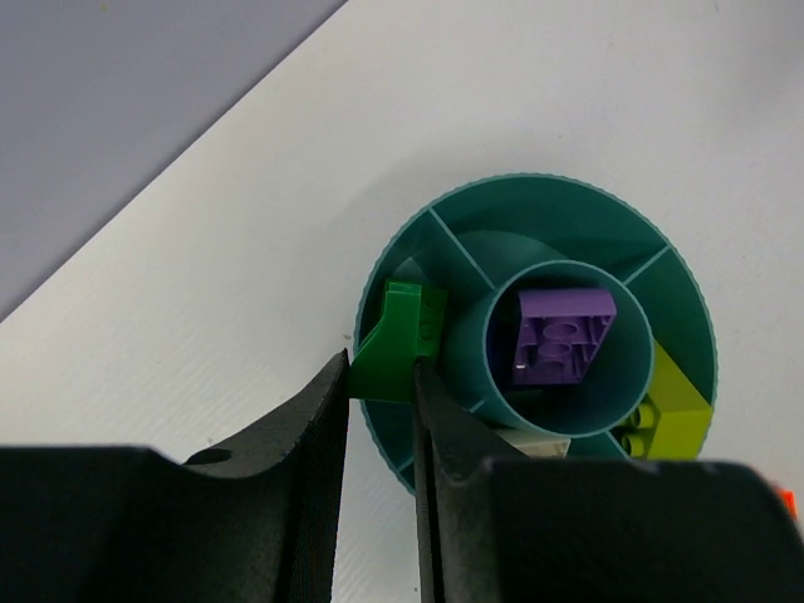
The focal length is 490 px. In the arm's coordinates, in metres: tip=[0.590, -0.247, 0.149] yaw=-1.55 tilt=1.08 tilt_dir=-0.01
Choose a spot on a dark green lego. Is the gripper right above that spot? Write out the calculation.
Dark green lego: at (400, 337)
Going straight down, the gripper lands at: (380, 363)
Error right in the image ≈ 0.005 m
Error up in the image ≈ 0.007 m
Image right, in the arm's axes = (cos(yaw), sin(yaw)) = (cos(-1.55), sin(-1.55)) = (0.021, -1.000)
Image up, in the arm's axes = (-sin(yaw), cos(yaw)) = (1.000, 0.021)
Move = error right × image right + error up × image up = 0.005 × (0.021, -1.000) + 0.007 × (1.000, 0.021) = (0.007, -0.005) m
Target = tip + move = (0.590, -0.247) + (0.007, -0.005) = (0.597, -0.252) m
Length of the move = √(0.007² + (-0.005)²) = 0.009 m
Lined up (within 0.02 m)? 0.009 < 0.02, so yes
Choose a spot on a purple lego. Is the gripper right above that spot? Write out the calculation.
Purple lego: at (563, 334)
Going straight down, the gripper lands at: (380, 363)
Error right in the image ≈ 0.065 m
Error up in the image ≈ 0.014 m
Image right, in the arm's axes = (cos(yaw), sin(yaw)) = (cos(-1.55), sin(-1.55)) = (0.021, -1.000)
Image up, in the arm's axes = (-sin(yaw), cos(yaw)) = (1.000, 0.021)
Move = error right × image right + error up × image up = 0.065 × (0.021, -1.000) + 0.014 × (1.000, 0.021) = (0.015, -0.065) m
Target = tip + move = (0.590, -0.247) + (0.015, -0.065) = (0.605, -0.312) m
Length of the move = √(0.015² + (-0.065)²) = 0.067 m
Lined up (within 0.02 m)? 0.067 ≥ 0.02, so no
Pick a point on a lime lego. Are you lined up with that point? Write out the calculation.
Lime lego: at (668, 408)
Going straight down, the gripper lands at: (380, 363)
Error right in the image ≈ 0.106 m
Error up in the image ≈ -0.012 m
Image right, in the arm's axes = (cos(yaw), sin(yaw)) = (cos(-1.55), sin(-1.55)) = (0.021, -1.000)
Image up, in the arm's axes = (-sin(yaw), cos(yaw)) = (1.000, 0.021)
Move = error right × image right + error up × image up = 0.106 × (0.021, -1.000) + (-0.012) × (1.000, 0.021) = (-0.010, -0.106) m
Target = tip + move = (0.590, -0.247) + (-0.010, -0.106) = (0.580, -0.353) m
Length of the move = √((-0.010)² + (-0.106)²) = 0.106 m
Lined up (within 0.02 m)? 0.106 ≥ 0.02, so no
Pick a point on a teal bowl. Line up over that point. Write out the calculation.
Teal bowl: at (553, 191)
Going straight down, the gripper lands at: (380, 363)
Error right in the image ≈ 0.074 m
Error up in the image ≈ 0.079 m
Image right, in the arm's axes = (cos(yaw), sin(yaw)) = (cos(-1.55), sin(-1.55)) = (0.021, -1.000)
Image up, in the arm's axes = (-sin(yaw), cos(yaw)) = (1.000, 0.021)
Move = error right × image right + error up × image up = 0.074 × (0.021, -1.000) + 0.079 × (1.000, 0.021) = (0.081, -0.072) m
Target = tip + move = (0.590, -0.247) + (0.081, -0.072) = (0.671, -0.319) m
Length of the move = √(0.081² + (-0.072)²) = 0.108 m
Lined up before the move (within 0.02 m)? 0.108 ≥ 0.02, so no
